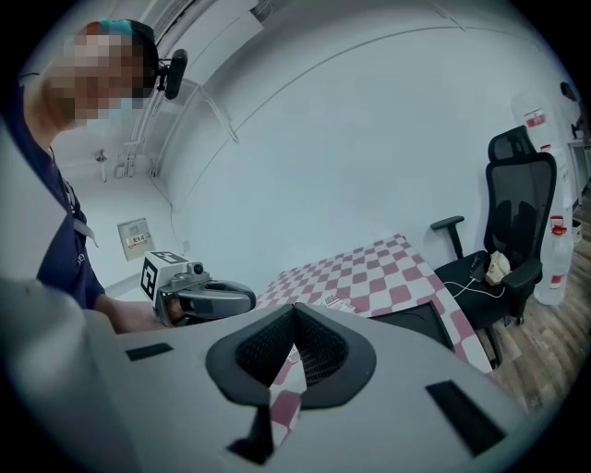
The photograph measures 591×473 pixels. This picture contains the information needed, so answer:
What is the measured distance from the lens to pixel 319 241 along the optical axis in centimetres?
102.3

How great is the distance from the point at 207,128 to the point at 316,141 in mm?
1311

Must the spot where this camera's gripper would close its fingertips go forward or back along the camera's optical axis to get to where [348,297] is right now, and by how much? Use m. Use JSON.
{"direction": "forward", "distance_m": 0.396}

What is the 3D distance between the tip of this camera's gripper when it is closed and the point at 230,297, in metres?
0.090

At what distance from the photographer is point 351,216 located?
34.96 inches

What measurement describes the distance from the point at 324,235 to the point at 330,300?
57.1 cm

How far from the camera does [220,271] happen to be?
5.323ft

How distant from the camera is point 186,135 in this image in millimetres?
1364

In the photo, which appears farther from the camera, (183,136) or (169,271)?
(183,136)

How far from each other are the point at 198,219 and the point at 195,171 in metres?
0.604

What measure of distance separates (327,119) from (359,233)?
0.808 m

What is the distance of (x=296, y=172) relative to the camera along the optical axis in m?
0.955

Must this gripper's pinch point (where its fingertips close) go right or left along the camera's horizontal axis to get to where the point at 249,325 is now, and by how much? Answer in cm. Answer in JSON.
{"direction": "left", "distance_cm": 2.0}

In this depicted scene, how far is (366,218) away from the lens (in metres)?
0.854

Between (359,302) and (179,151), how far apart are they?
260.5cm

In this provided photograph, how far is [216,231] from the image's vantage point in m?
1.464

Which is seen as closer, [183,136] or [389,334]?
[389,334]

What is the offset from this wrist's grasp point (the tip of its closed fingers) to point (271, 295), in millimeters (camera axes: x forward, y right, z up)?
(763, -152, -347)

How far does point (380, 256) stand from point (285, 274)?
745 millimetres

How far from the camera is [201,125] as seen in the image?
1219mm

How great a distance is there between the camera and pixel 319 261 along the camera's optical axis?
3.410ft

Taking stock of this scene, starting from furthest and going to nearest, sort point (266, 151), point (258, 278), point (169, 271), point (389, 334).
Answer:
point (258, 278) → point (266, 151) → point (169, 271) → point (389, 334)

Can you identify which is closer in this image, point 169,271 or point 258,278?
point 169,271

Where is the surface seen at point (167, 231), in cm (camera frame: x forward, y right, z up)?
(176.2, -202.5, 4.8)

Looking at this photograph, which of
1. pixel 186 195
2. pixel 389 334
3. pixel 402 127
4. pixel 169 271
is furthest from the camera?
pixel 186 195

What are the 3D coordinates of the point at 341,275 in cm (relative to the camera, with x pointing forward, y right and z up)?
(69.3, 24.0, -21.6)

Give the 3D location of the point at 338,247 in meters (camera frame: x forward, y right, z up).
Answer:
(0.975, 0.311, -0.091)
